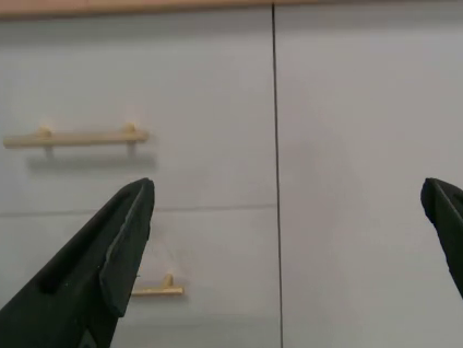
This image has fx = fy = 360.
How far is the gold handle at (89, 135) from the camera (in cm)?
34.7
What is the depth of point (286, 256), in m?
0.481
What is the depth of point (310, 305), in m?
0.545
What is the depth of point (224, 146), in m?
0.377
